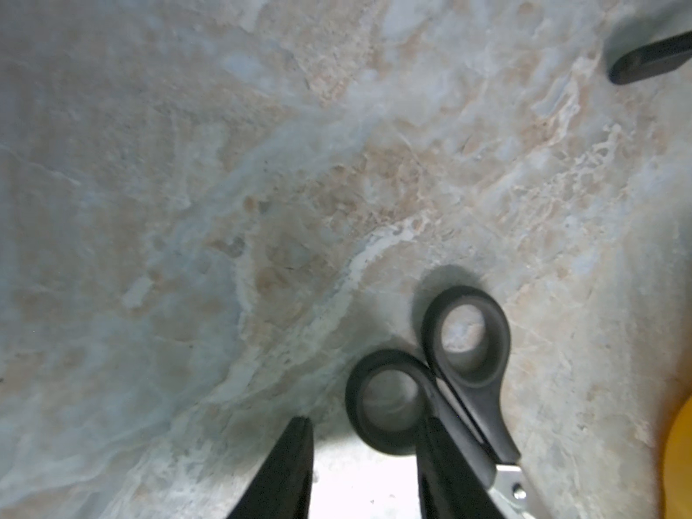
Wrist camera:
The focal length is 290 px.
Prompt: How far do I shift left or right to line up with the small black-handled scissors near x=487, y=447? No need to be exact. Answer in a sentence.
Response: The arm's lateral step to align the jaws with the small black-handled scissors near x=487, y=447 is 2 in to the right.

